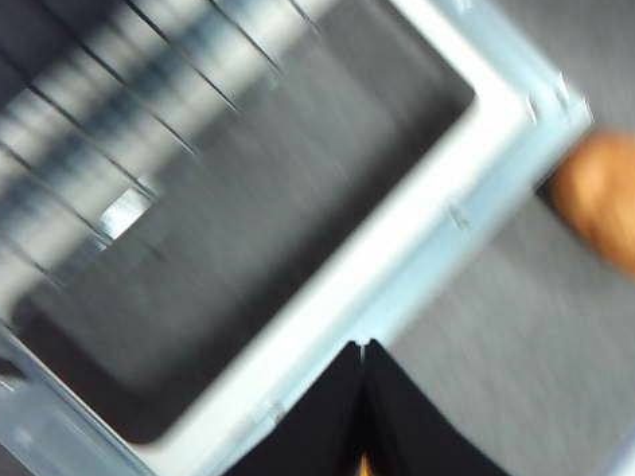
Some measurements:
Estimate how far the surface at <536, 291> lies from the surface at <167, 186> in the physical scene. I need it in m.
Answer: 0.205 m
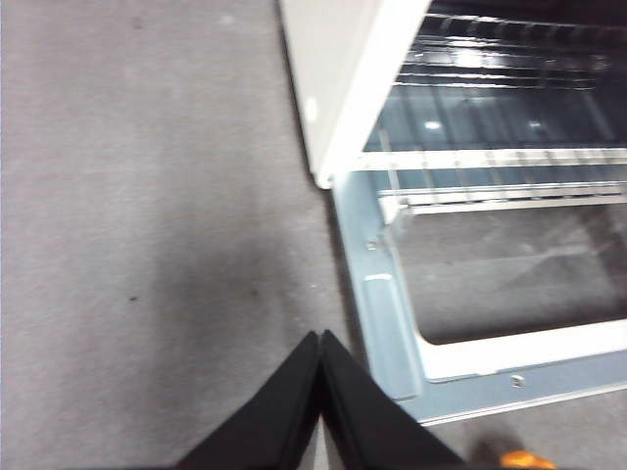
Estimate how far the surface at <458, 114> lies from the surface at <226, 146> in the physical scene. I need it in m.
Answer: 0.198 m
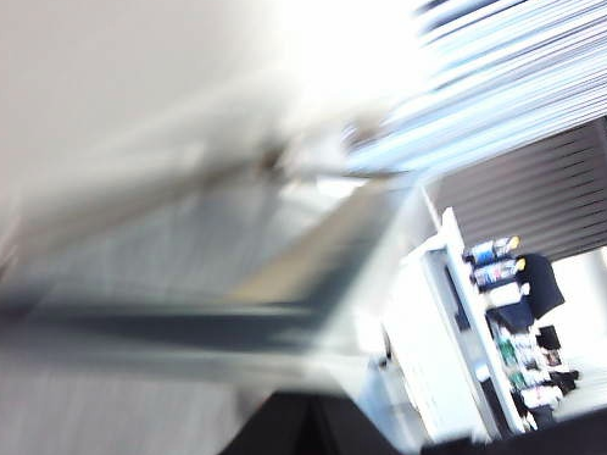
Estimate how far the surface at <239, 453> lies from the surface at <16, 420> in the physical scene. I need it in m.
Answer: 0.220 m
